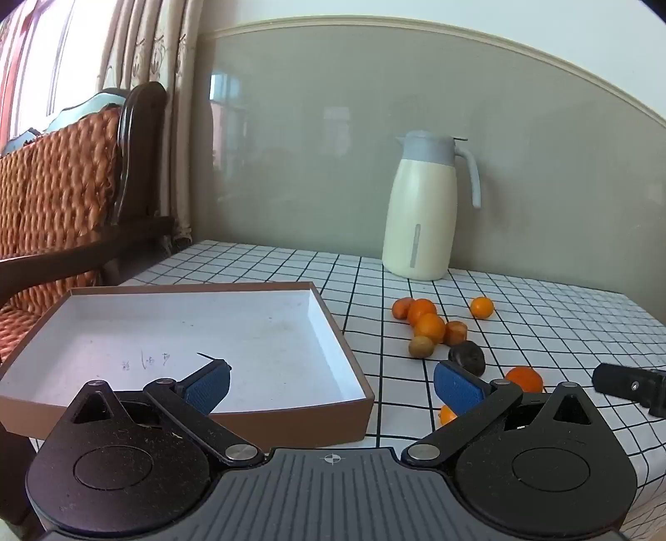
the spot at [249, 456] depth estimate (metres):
0.058
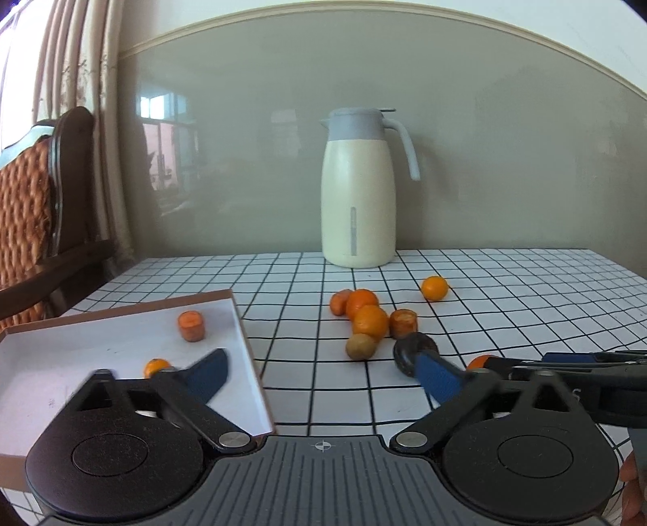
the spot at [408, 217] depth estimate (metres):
0.610
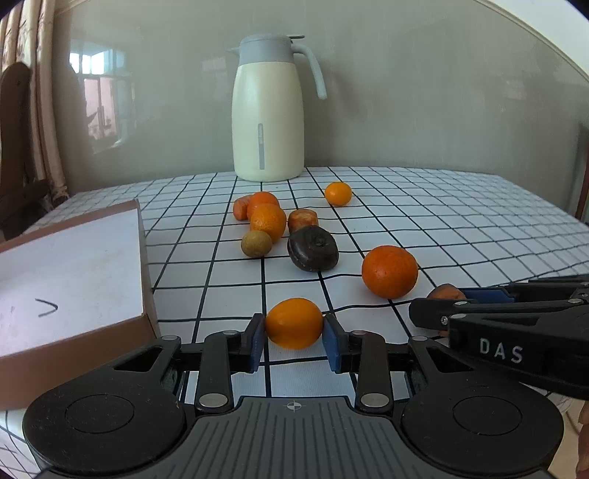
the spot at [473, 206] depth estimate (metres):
0.381
